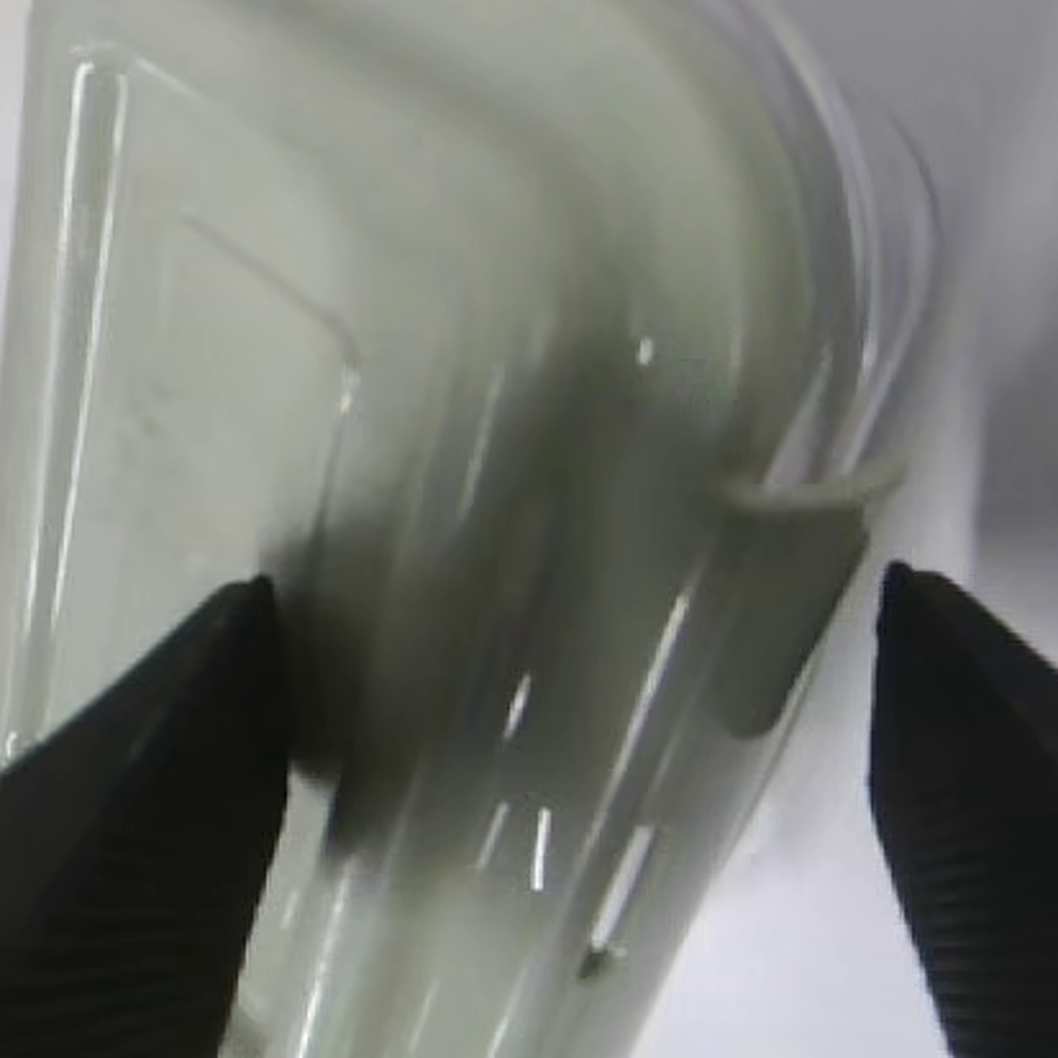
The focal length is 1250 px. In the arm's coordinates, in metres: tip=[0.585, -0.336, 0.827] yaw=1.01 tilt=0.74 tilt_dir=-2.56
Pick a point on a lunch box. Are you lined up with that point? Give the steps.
Lunch box: pixel (462, 339)
Going straight down, the gripper lands at: (580, 659)
Gap right in the image ≈ 0.004 m
Gap up in the image ≈ 0.033 m
Image right, in the arm's axes = (cos(yaw), sin(yaw)) = (cos(1.01), sin(1.01)) = (0.532, 0.847)
Image up, in the arm's axes = (-sin(yaw), cos(yaw)) = (-0.847, 0.532)
Move = gap right * image right + gap up * image up = 0.004 * (0.532, 0.847) + 0.033 * (-0.847, 0.532) = (-0.026, 0.021) m
Goal = tip + move = (0.585, -0.336) + (-0.026, 0.021) = (0.559, -0.315) m
Distance to move = sqrt((-0.026)^2 + 0.021^2) = 0.033 m
Lined up (within 0.02 m)? 0.033 >= 0.02, so no
